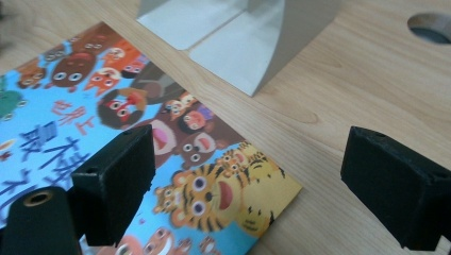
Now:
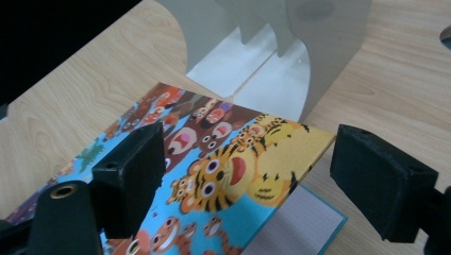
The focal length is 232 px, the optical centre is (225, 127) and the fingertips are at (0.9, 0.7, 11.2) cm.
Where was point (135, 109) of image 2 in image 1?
[68, 52]
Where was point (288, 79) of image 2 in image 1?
[255, 40]
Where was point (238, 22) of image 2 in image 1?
out of view
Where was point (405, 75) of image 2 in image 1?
[373, 54]
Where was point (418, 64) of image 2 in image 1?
[386, 44]
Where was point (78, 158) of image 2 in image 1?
out of view
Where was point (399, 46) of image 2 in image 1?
[370, 25]
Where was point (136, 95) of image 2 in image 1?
[69, 33]
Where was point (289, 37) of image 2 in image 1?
out of view
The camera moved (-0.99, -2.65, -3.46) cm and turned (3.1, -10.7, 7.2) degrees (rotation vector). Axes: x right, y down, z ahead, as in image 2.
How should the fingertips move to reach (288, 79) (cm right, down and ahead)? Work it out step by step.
In image 1: (255, 40)
Lens distortion: small
With the camera's turn undone = (255, 40) rotated by (-3.1, 10.7, -7.2) degrees = (289, 45)
Parallax in y = 45 − 79 = -34 px
Pixels from centre = 45 − 127 = -82 px
Depth = (focal length × move down − pixels from centre × move ahead) ÷ parallax = (232 × (-2.65) − (-82) × (-3.46)) ÷ (-34) = (-614.8 − 283.72) ÷ (-34) = -898.52 ÷ (-34) = 26.4 cm
Right of the camera = (x − centre x) × depth ÷ focal length = (288 − 225) × 26.4 ÷ 232 = 7.2 cm
Down from the camera = (y − centre y) × depth ÷ focal length = (79 − 127) × 26.4 ÷ 232 = -5.5 cm
Offset = (right, down, depth) − fingertips = (7.2, -5.5, 26.4) − (0.9, 0.7, 11.2) = (6.3, -6.2, 15.2) cm
Would the fingertips close on that exact spot? no
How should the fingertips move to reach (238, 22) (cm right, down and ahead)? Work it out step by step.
In image 1: out of view, so can't triangulate
Estimated depth ≈ 26.2 cm
Right of the camera = (x − centre x) × depth ÷ focal length = (238 − 225) × 26.2 ÷ 232 = 1.5 cm
Down from the camera = (y − centre y) × depth ÷ focal length = (22 − 127) × 26.2 ÷ 232 = -11.9 cm
Offset = (right, down, depth) − fingertips = (1.5, -11.9, 26.2) − (0.9, 0.7, 11.2) = (0.6, -12.6, 15.0) cm
Would the fingertips close on that exact spot? no
